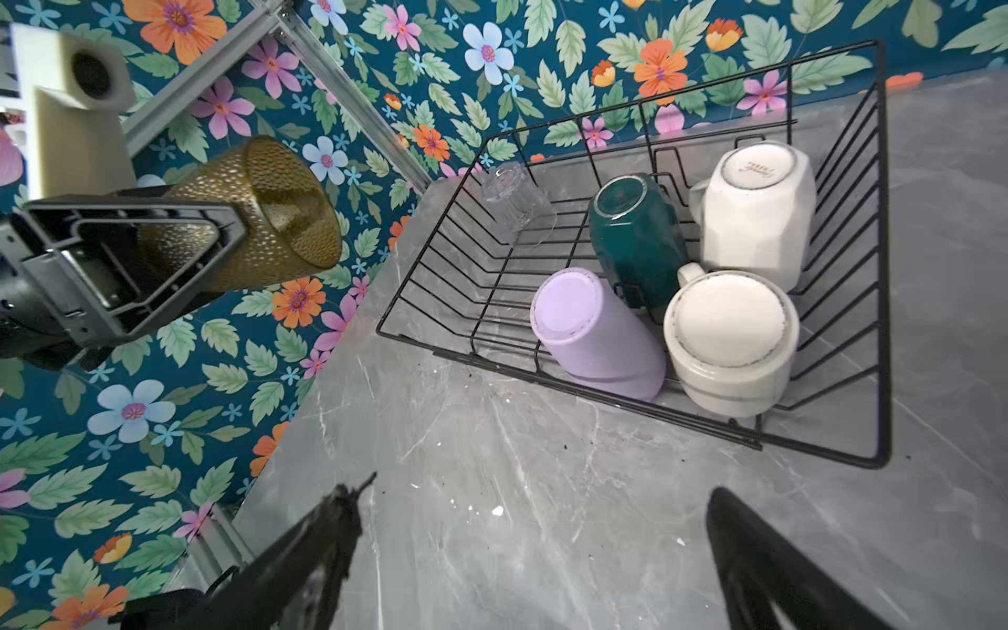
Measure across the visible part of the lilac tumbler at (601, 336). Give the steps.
Physical size ≈ 6.4 cm
Endpoints: (566, 370), (630, 310)
Size in pixels = √((630 − 566)² + (370 − 310)²) = 88 px
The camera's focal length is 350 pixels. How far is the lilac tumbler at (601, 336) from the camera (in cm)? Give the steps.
Depth = focal length × physical size / size in pixels = 350 × 6.4 / 88 = 25.5 cm
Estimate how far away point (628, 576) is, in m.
0.288
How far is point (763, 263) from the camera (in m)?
0.278
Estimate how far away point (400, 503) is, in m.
0.432
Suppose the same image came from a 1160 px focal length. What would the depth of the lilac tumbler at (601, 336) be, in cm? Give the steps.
Depth = focal length × physical size / size in pixels = 1160 × 6.4 / 88 = 84.4 cm
